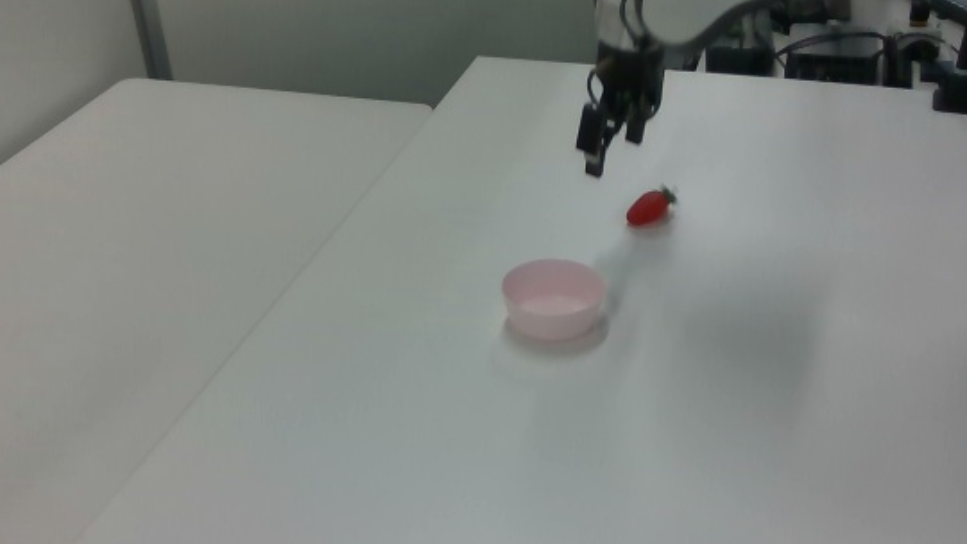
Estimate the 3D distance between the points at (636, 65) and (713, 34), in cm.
17.2
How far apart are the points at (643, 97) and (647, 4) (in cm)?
23.5
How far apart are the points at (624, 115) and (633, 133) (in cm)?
9.8
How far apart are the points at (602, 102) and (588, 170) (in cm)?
9.0
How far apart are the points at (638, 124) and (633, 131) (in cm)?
1.4
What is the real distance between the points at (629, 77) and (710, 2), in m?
0.207
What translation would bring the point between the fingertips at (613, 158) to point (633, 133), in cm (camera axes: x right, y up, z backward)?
2.7, 3.4, -1.5
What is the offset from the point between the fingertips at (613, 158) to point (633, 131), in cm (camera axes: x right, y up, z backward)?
2.7, 3.6, -1.4
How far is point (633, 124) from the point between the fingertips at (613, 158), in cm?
5.1
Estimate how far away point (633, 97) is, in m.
1.281
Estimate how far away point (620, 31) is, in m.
1.189
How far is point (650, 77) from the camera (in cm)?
123.5
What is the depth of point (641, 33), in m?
1.183
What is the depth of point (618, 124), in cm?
127.2
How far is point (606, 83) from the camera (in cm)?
124.8
